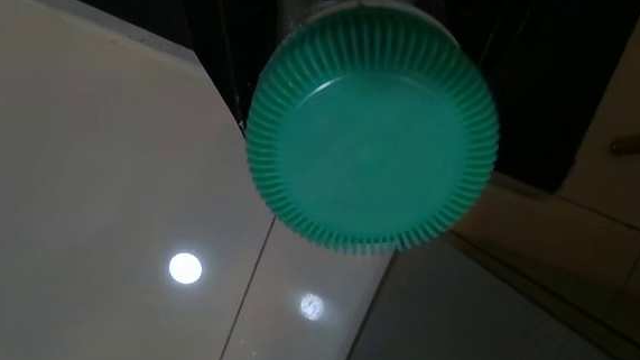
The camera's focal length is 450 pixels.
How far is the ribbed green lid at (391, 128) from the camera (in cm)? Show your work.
True size ~ 3.6 cm
Endpoints: (248, 128), (497, 128)
Size in pixels = 497 - 248 = 249 px
Depth = focal length * true size / size in pixels = 450 * 3.6 / 249 = 6.5 cm
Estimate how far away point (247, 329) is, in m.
0.67
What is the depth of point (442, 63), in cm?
6.0
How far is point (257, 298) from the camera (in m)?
0.66
